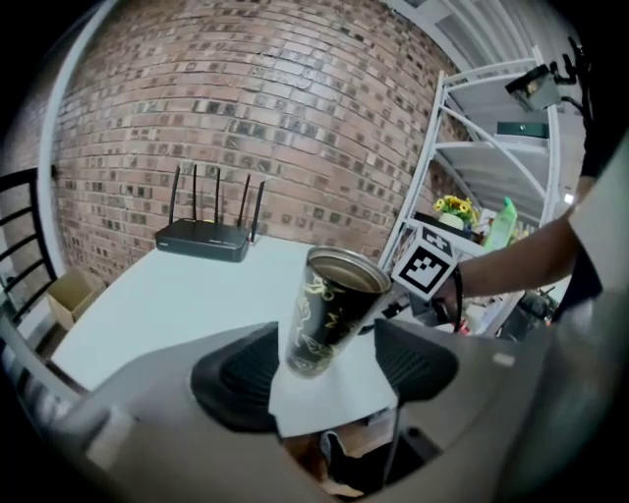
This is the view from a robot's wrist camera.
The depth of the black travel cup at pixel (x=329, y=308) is 11.2 cm.
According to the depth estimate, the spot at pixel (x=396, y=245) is 70.9 cm from the camera.
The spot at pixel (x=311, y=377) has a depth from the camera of 16.3 cm.
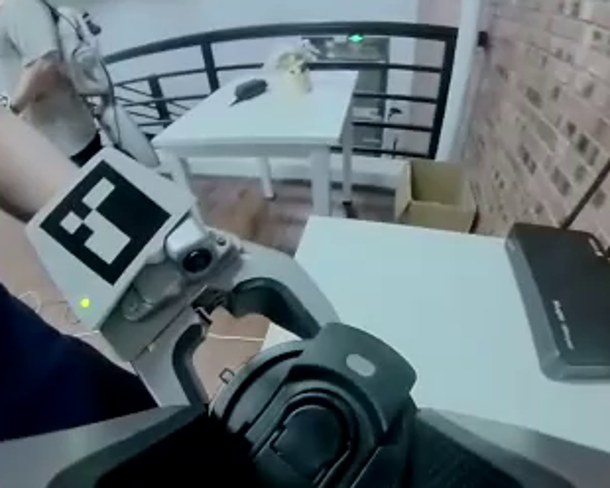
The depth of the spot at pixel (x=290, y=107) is 93.5 cm.
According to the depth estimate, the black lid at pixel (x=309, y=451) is 9.2 cm from the camera.
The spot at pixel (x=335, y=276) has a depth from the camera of 42.5 cm.
